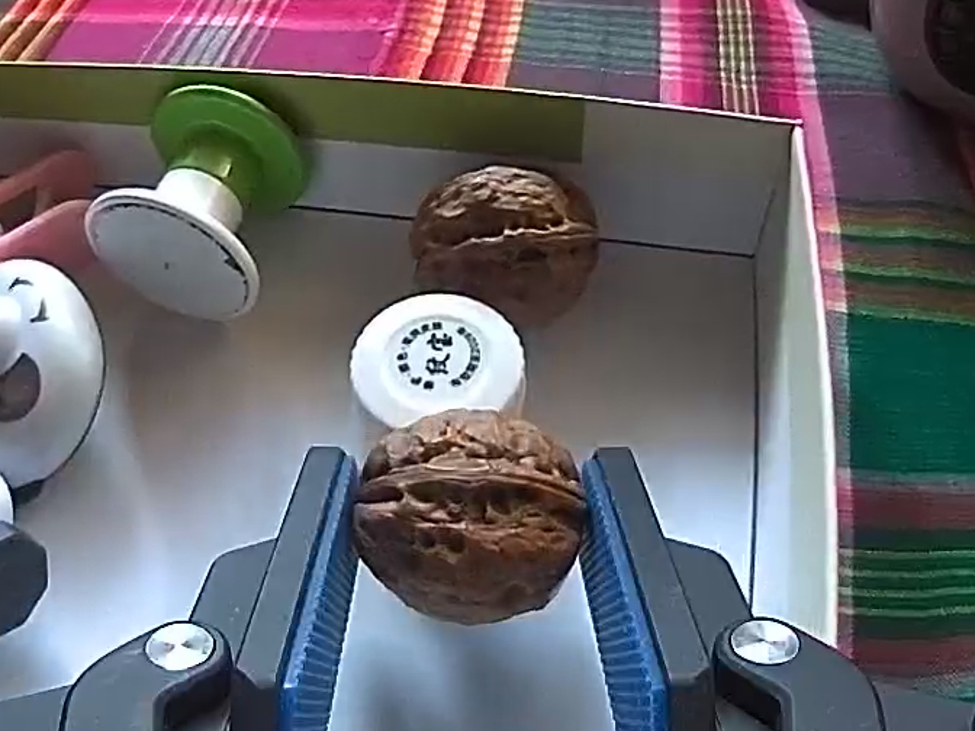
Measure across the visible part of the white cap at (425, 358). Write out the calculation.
True size ≈ 2.6 cm
Opposite edges: (350, 368), (521, 346)
Apparent size = √((521 - 350)² + (368 - 346)²) = 172 px
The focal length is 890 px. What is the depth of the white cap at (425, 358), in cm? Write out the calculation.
Distance from the camera = focal length × true size / apparent size = 890 × 2.6 / 172 = 13.5 cm
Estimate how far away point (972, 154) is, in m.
0.185
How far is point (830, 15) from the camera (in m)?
0.224
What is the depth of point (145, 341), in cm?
16.1
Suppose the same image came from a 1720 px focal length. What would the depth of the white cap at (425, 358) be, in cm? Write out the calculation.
Distance from the camera = focal length × true size / apparent size = 1720 × 2.6 / 172 = 26.0 cm
